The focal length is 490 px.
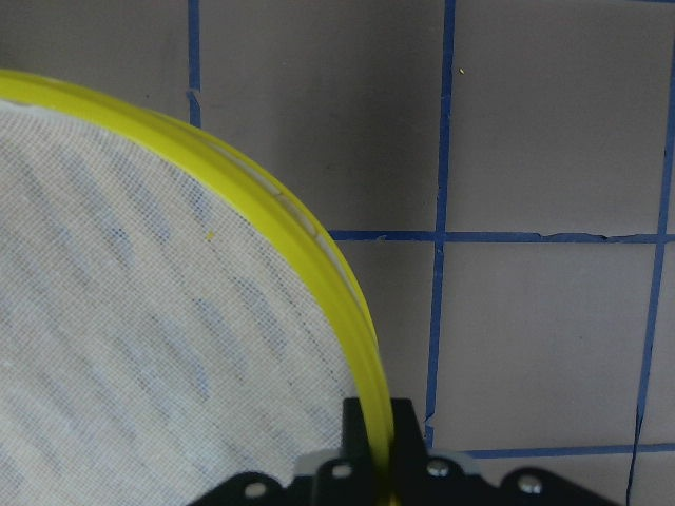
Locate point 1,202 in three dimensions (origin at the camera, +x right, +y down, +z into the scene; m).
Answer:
(-0.100, -0.014, 0.141)

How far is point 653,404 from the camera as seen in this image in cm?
53.9

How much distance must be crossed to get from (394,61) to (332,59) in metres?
0.059

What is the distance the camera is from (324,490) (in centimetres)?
10.6

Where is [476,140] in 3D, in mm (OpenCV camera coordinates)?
(129, -107, 477)

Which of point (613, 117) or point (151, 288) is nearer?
point (151, 288)

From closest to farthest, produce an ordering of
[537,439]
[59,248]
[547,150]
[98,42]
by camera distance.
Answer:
[59,248] < [98,42] < [547,150] < [537,439]

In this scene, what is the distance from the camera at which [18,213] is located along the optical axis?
142 millimetres

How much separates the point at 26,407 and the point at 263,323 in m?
0.085

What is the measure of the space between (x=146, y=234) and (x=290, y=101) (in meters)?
0.342

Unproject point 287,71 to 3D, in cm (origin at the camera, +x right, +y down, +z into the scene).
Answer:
(-5.2, -16.6, 45.3)

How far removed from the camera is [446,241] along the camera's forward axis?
0.491 meters

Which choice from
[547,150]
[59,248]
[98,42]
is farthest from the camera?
[547,150]

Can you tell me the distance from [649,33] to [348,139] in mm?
314

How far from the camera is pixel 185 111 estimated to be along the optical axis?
1.478ft

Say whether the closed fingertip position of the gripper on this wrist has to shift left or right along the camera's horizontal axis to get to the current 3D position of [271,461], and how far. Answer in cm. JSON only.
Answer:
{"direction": "left", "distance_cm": 3.4}

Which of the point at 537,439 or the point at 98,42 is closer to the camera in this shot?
the point at 98,42

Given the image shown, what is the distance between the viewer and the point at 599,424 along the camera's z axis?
53.7 cm

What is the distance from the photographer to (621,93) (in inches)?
18.96

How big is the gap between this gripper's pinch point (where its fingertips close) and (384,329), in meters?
0.342

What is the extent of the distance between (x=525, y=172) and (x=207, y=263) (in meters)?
0.416

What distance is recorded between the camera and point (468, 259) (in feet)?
1.625

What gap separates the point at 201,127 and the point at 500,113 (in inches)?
11.26

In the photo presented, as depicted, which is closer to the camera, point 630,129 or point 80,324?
point 80,324

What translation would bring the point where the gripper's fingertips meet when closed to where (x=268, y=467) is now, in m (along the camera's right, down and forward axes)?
(-0.035, 0.010, -0.002)

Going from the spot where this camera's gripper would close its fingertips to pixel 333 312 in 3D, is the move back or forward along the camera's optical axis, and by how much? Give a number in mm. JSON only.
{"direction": "back", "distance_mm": 43}

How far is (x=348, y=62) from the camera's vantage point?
1.495 feet
